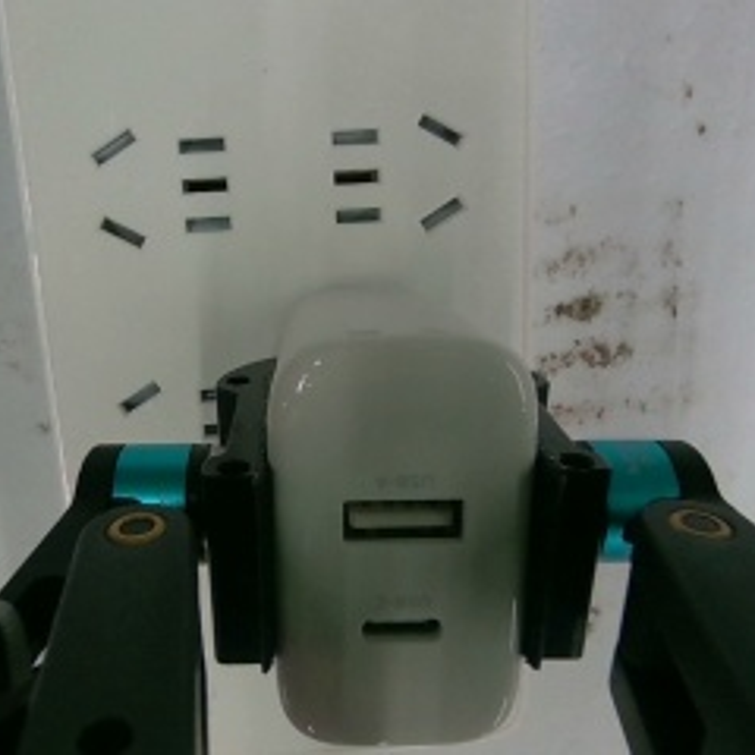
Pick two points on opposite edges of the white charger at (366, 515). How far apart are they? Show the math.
Physical span ≈ 2.9 cm
Endpoints: (275, 515), (523, 515)
Apparent span = 523 - 275 = 248 px
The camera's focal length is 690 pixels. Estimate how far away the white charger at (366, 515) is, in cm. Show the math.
Depth = focal length * physical span / apparent span = 690 * 2.9 / 248 = 8.1 cm
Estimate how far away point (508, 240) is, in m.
0.118
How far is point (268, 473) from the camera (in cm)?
8.1
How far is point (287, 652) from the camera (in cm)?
8.6
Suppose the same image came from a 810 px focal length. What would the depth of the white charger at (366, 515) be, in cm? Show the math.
Depth = focal length * physical span / apparent span = 810 * 2.9 / 248 = 9.5 cm
